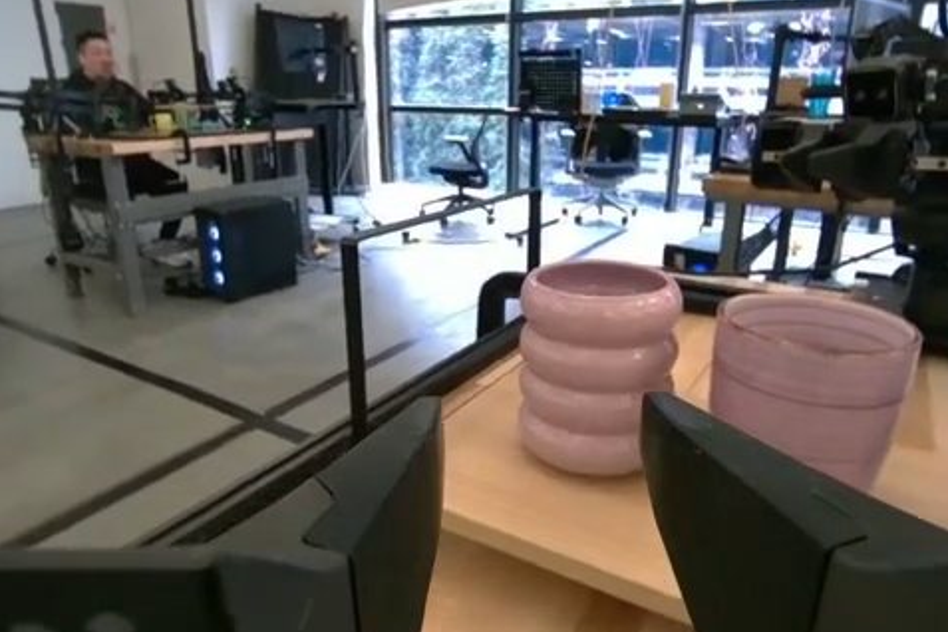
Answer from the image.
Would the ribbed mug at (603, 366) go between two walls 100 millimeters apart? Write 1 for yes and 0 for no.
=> 1
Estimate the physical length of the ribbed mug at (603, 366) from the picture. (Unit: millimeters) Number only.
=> 122
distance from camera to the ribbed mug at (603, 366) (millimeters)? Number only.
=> 330
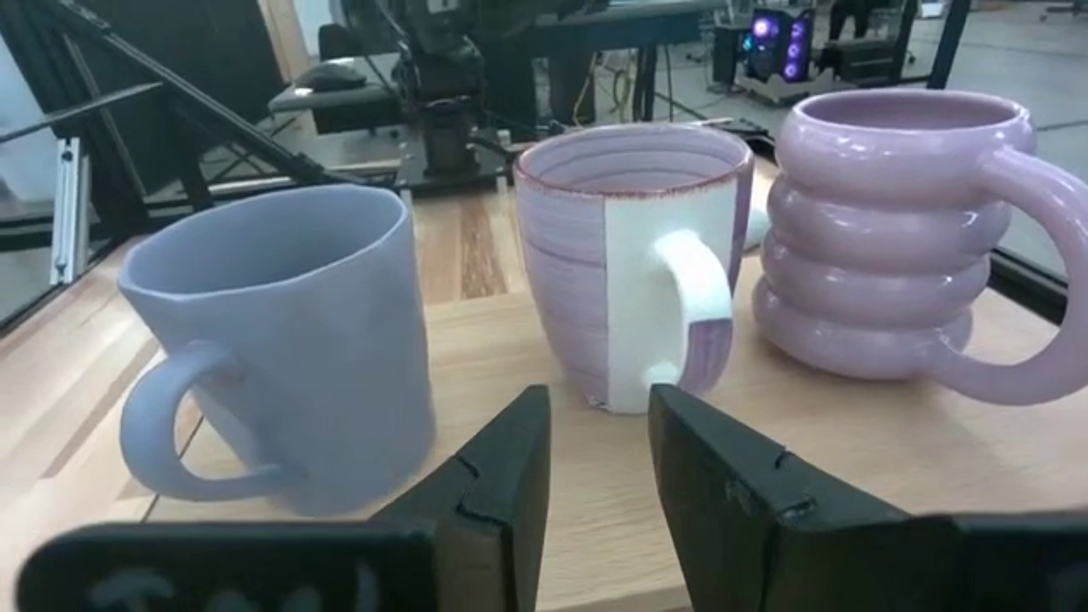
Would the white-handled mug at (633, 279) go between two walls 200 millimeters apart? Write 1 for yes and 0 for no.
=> 1
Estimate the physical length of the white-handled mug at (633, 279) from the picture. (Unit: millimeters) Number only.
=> 119
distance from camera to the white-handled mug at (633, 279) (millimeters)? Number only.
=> 179
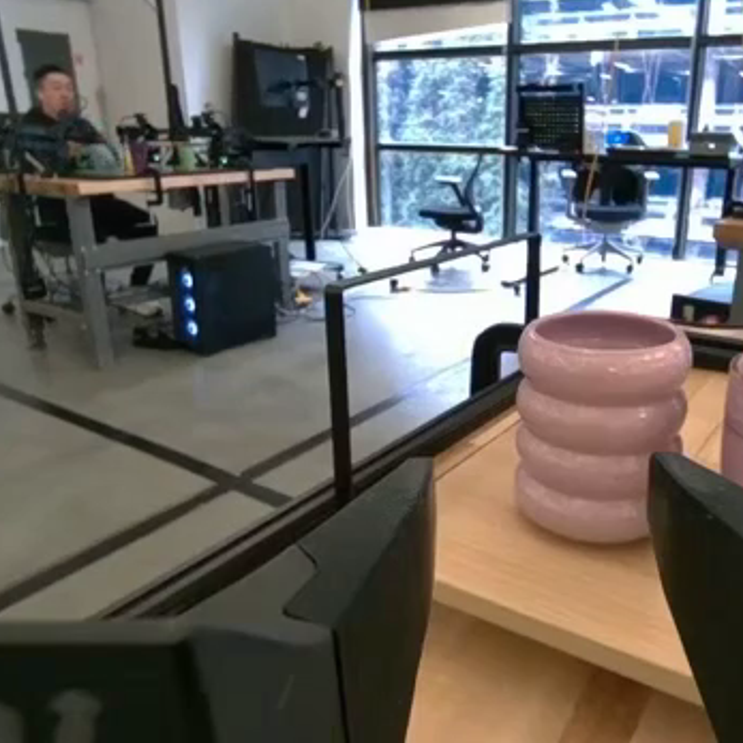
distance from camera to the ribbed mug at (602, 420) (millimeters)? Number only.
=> 330
